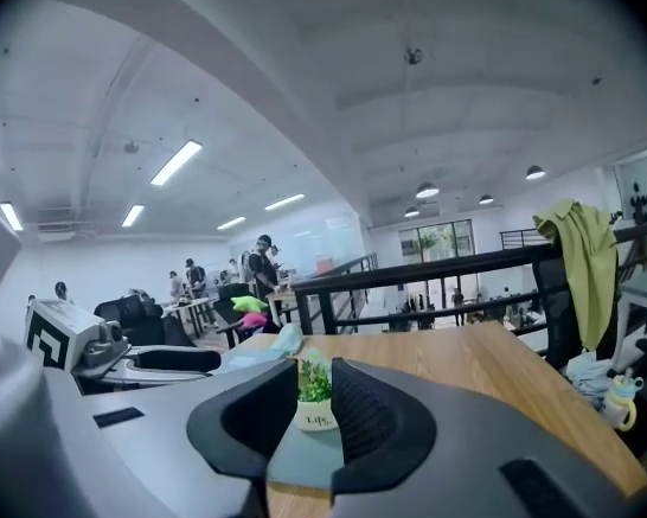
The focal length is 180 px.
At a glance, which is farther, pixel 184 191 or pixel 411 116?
pixel 184 191

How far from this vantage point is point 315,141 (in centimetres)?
149.8

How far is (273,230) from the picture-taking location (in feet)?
19.101

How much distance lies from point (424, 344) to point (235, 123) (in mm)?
3698

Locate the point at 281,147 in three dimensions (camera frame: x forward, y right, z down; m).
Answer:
(3.452, -0.874, -2.371)

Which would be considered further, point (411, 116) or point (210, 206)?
point (210, 206)

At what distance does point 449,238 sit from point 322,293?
6.713m

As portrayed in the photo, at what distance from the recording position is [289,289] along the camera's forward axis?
2307 millimetres

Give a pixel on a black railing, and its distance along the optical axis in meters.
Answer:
[442,267], 0.692 meters

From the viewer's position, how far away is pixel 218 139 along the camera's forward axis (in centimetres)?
268.0

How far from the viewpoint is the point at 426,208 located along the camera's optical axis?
582.7cm

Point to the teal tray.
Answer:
(295, 454)

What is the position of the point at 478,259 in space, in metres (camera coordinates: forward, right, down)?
(0.640, 0.666, -0.010)

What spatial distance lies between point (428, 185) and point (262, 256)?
351.2 centimetres

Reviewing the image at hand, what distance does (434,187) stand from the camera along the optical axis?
3.298 m

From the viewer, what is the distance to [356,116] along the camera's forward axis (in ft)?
9.153

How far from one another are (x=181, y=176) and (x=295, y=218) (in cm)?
336.1

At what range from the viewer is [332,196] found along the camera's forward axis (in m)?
5.299

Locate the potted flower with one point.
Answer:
[315, 404]

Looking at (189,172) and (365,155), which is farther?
(365,155)

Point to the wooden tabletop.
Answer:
(478, 373)
